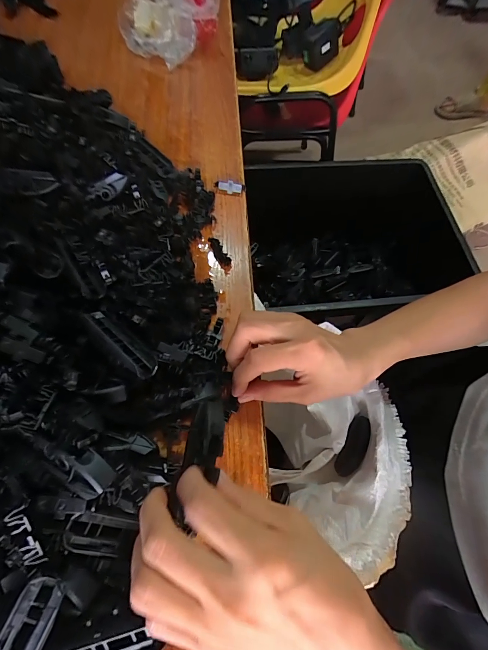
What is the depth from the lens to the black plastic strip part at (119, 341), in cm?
24.0
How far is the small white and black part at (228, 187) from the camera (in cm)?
35.8
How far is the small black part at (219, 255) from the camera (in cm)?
32.3
